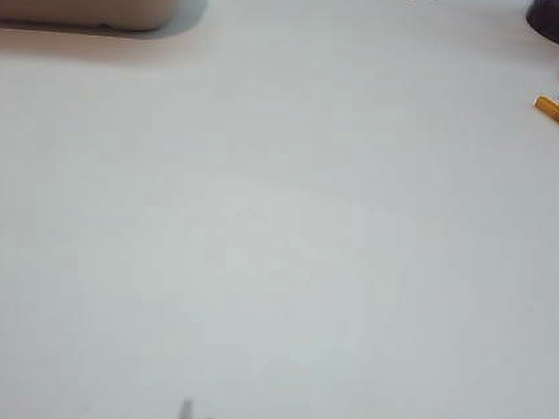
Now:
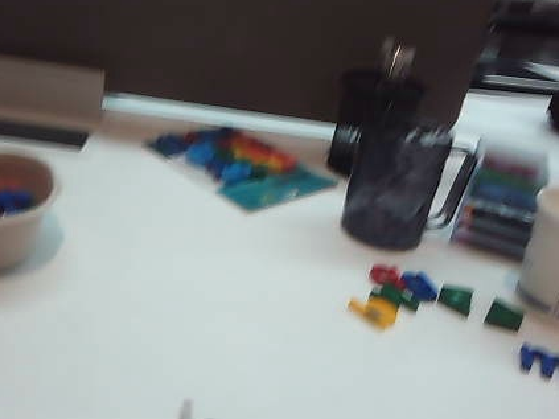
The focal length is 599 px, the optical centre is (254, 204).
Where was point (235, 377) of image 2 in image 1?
[398, 164]
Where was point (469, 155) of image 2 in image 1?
out of view
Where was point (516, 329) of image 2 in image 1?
out of view
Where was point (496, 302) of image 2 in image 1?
out of view
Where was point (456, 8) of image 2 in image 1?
out of view
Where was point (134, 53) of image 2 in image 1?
out of view
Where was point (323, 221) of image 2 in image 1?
[505, 12]
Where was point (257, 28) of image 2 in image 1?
out of view
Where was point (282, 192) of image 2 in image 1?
out of view
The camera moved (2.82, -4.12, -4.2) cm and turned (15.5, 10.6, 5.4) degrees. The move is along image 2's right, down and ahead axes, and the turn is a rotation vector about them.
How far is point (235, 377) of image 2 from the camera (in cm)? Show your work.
Match in image 1: (398, 164)
Lens distortion: small
Corrected for the turn = (398, 164) rotated by (-15.5, -10.6, -5.4) degrees = (289, 319)
Disparity in y = 319 − 377 = -58 px
Pixels from centre = 319 − 204 = 115 px
Depth = (focal length × move down − pixels from centre × move ahead) / disparity = (599 × (-4.12) − 115 × (-4.2)) / (-58) = (-2467.88 − (-483)) / (-58) = -1984.88 / (-58) = 34.2 cm
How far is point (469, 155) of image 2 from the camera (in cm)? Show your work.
Match in image 1: out of view, so can't triangulate
Estimated depth ≈ 52.7 cm
